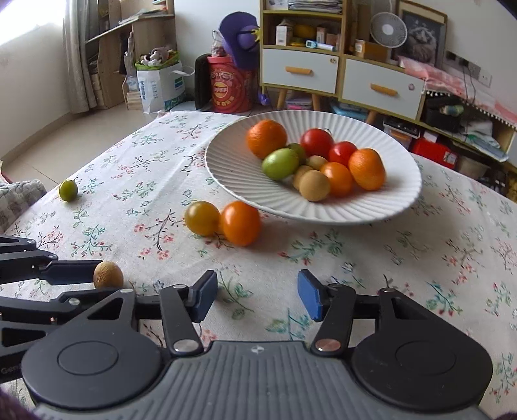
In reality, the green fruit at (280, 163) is 3.5 centimetres wide.
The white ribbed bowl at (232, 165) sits 22.0 centimetres from the camera.
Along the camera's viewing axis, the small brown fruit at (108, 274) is 14.3 centimetres out.
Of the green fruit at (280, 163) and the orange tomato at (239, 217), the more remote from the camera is the green fruit.
